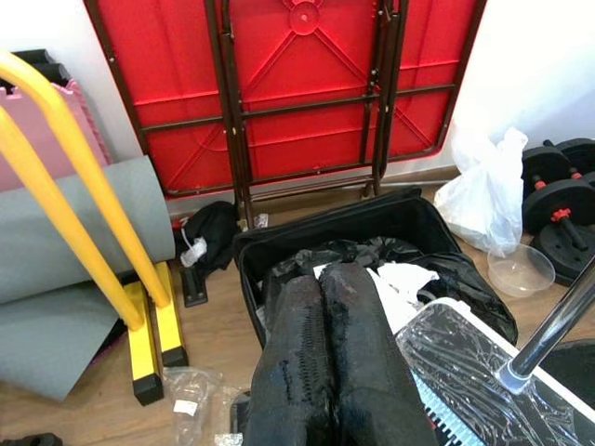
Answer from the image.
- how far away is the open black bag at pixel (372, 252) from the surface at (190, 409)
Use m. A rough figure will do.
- 0.54 meters.
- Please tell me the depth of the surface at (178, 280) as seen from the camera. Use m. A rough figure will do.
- 1.12 meters.
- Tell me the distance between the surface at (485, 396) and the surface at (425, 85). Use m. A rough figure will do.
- 0.84 meters.
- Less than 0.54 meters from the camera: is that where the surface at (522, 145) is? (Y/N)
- N.
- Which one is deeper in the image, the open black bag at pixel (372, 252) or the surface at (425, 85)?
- The surface at (425, 85).
